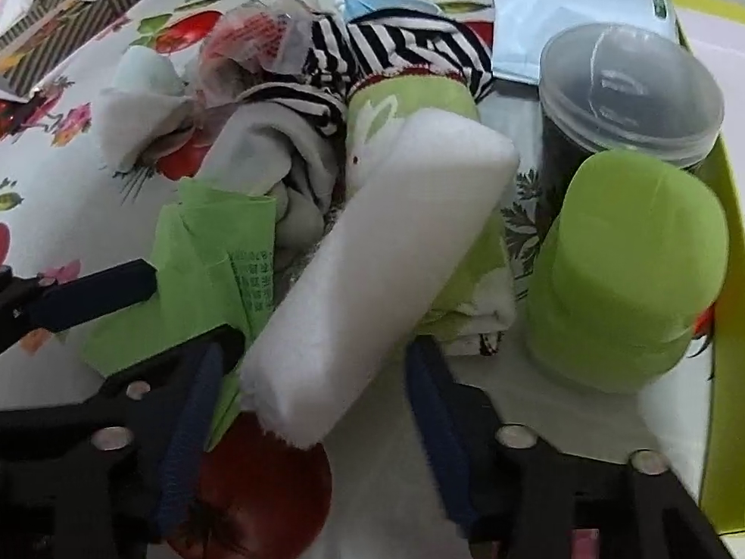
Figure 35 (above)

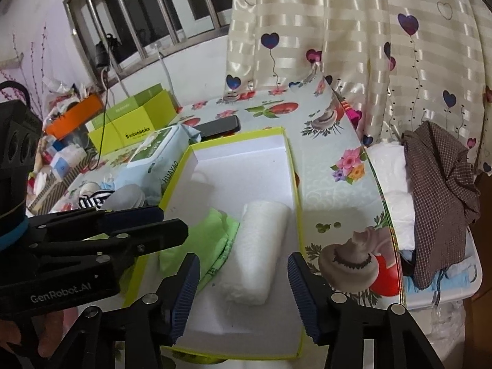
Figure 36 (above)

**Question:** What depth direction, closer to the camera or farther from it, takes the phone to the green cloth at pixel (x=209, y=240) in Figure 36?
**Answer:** Closer.

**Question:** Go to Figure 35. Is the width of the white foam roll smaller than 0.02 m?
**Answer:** Nope.

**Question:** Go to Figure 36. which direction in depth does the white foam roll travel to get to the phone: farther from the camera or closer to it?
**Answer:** Farther.

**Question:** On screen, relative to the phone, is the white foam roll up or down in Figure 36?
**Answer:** Down.

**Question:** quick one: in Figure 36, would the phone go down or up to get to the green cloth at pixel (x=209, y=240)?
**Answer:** Down.

